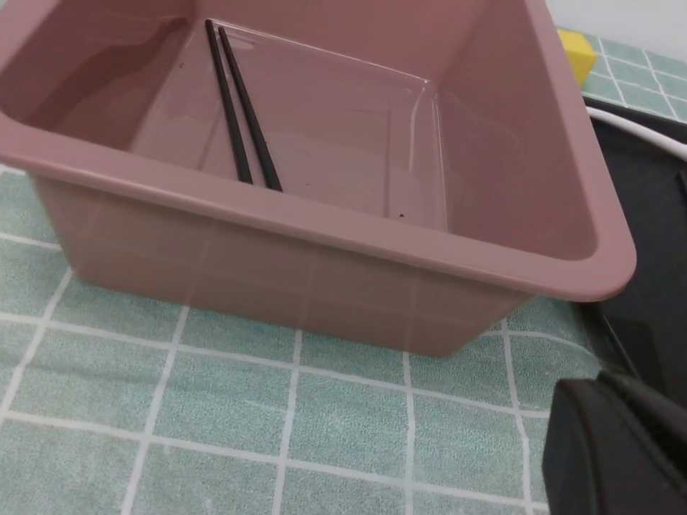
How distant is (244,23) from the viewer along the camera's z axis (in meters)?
0.43

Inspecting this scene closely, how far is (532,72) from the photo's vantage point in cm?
32.0

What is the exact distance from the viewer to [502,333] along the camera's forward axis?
0.990 ft

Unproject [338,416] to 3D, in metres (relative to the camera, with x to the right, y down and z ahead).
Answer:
(-0.002, 0.062, 0.249)

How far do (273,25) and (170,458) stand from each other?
0.30m

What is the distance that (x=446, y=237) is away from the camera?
0.20 meters

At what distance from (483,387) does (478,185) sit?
0.11 metres

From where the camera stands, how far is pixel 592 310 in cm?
32.9

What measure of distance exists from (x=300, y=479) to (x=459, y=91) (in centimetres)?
27.2

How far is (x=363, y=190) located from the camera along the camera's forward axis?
34.9cm

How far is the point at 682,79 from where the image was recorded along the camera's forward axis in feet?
1.96

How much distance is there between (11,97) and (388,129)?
0.23 m

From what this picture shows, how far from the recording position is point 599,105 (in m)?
0.47

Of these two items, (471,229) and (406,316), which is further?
(471,229)

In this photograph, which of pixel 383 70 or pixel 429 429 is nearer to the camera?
pixel 429 429

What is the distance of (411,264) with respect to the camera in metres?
0.20

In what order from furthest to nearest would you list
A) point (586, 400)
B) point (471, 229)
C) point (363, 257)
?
point (471, 229), point (363, 257), point (586, 400)

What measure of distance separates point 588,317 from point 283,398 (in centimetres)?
16.6

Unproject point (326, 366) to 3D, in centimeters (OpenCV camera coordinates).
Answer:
(-0.7, 4.5, 26.4)

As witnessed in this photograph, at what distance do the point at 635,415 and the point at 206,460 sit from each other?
0.523 feet

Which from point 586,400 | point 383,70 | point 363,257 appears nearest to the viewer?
point 586,400

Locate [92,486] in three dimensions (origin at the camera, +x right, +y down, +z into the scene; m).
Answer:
(-0.080, 0.073, 0.207)

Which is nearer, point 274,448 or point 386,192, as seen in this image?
point 274,448
